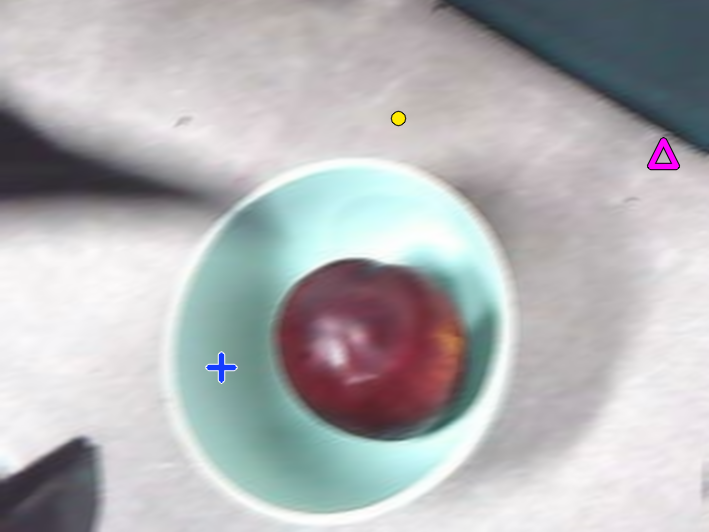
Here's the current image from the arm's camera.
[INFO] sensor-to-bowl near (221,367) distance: 34.9 cm
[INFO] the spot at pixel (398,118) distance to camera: 40.0 cm
